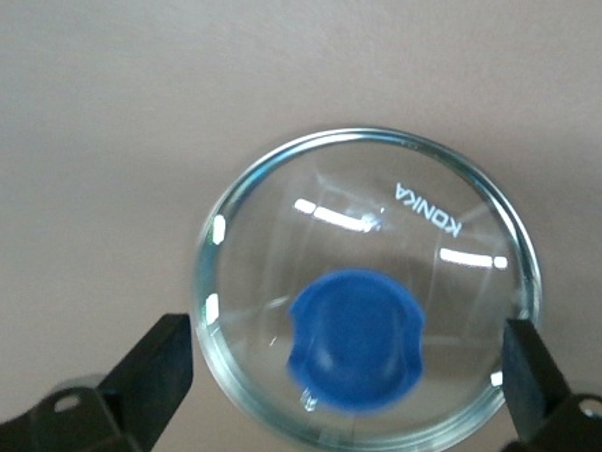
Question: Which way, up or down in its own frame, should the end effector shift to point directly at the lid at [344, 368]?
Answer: It's down.

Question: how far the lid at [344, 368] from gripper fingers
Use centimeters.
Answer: Around 6.2 cm to the lid at [344, 368].

